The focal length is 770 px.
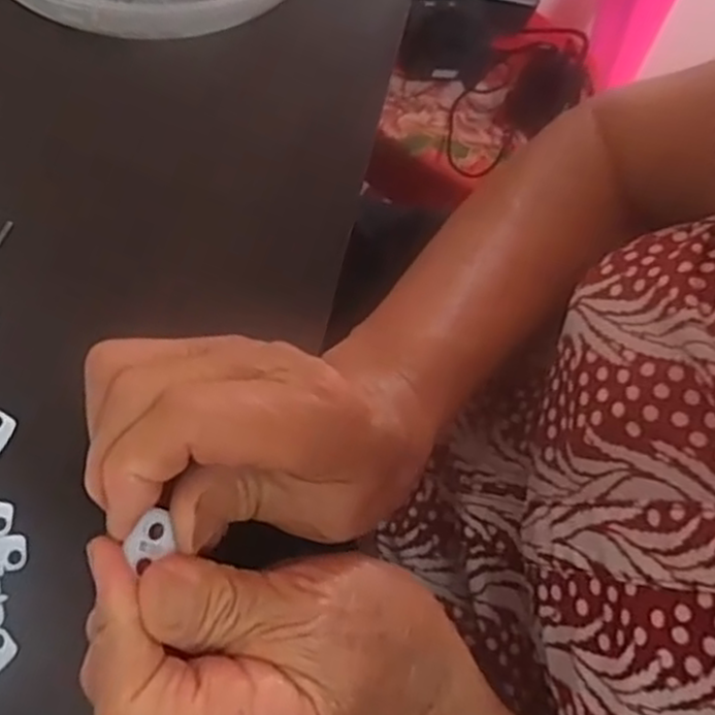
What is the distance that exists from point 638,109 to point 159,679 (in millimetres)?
300

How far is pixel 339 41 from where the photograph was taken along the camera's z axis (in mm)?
396

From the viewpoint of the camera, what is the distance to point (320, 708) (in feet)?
0.72

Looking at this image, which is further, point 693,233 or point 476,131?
point 476,131

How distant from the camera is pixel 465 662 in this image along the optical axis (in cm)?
27.9

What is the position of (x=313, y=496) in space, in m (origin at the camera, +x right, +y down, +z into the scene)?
(-0.015, 0.040, 0.239)

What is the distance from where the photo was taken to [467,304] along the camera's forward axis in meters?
0.31

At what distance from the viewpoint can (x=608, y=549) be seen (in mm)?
286

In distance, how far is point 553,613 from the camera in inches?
12.32

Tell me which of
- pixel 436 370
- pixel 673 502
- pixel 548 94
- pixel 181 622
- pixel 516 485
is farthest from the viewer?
pixel 548 94

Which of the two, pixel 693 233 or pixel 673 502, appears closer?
pixel 673 502

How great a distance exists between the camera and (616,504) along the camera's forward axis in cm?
28.4

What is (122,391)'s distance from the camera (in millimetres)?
224

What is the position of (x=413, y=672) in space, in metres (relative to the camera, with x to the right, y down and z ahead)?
(0.014, 0.092, 0.253)

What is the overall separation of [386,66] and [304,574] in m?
0.28

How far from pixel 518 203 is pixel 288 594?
199 millimetres

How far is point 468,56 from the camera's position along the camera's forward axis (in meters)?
0.79

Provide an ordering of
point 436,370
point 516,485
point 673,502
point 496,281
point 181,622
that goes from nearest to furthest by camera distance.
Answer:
point 181,622 < point 673,502 < point 436,370 < point 496,281 < point 516,485

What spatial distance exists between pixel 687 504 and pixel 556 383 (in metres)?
0.07

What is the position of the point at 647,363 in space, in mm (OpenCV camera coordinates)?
(95, -1, 282)

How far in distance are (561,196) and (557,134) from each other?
0.105 ft

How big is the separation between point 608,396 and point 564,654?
0.309ft

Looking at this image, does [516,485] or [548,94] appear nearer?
[516,485]
